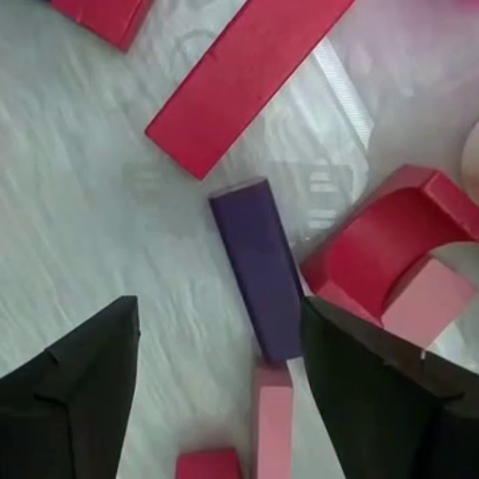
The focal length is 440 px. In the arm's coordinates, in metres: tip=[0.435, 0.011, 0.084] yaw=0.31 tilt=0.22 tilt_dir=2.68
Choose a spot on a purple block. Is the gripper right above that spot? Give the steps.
Purple block: pixel (245, 213)
Spot straight below the gripper: (233, 251)
Offset right in the image ≈ 0.005 m
Offset up in the image ≈ 0.015 m
Image right, in the arm's axes = (cos(yaw), sin(yaw)) = (cos(0.31), sin(0.31)) = (0.952, 0.305)
Image up, in the arm's axes = (-sin(yaw), cos(yaw)) = (-0.305, 0.952)
Move = offset right × image right + offset up × image up = 0.005 × (0.952, 0.305) + 0.015 × (-0.305, 0.952) = (0.000, 0.016) m
Target = tip + move = (0.435, 0.011) + (0.000, 0.016) = (0.435, 0.027) m
Distance to move = √(0.000² + 0.016²) = 0.016 m
Lined up (within 0.02 m)? 0.016 < 0.02, so yes
